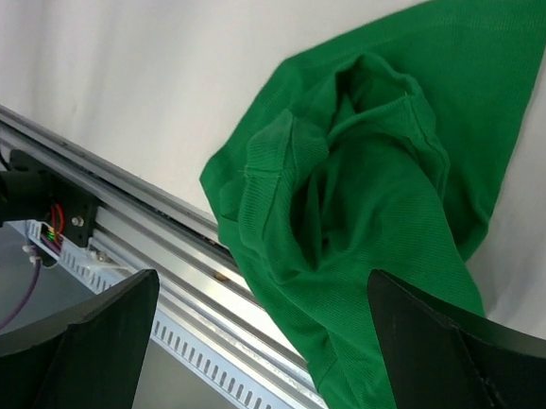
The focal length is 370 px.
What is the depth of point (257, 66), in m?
0.319
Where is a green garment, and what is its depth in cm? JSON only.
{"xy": [364, 162], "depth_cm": 22.8}
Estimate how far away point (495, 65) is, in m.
0.226
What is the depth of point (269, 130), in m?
0.214
